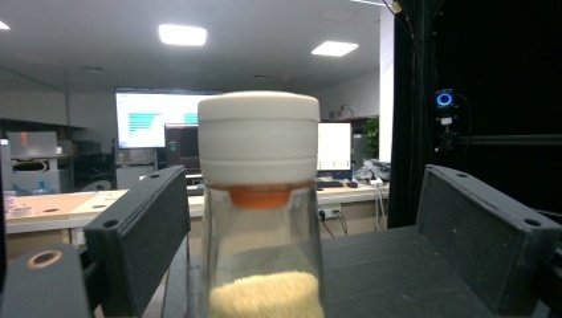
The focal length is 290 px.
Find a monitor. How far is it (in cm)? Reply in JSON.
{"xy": [334, 131], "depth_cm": 182.3}
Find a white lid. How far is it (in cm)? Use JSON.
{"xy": [259, 125], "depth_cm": 10.2}
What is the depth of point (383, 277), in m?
0.536
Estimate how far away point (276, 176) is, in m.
0.103
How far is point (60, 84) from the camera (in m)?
5.378
